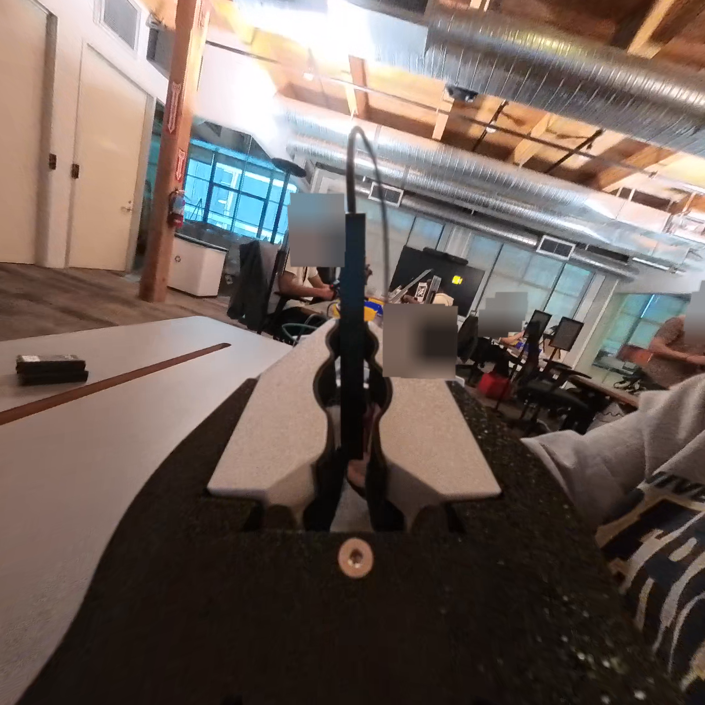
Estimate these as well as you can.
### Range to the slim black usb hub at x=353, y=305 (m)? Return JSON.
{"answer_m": 0.13}

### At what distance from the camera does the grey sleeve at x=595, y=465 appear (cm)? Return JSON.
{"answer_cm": 36}

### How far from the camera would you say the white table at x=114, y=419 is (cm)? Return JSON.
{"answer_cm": 32}

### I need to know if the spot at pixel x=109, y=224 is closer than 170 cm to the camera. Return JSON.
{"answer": false}

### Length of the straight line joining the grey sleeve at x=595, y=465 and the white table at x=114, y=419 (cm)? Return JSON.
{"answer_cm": 56}

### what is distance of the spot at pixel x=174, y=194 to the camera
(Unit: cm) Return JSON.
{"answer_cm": 309}

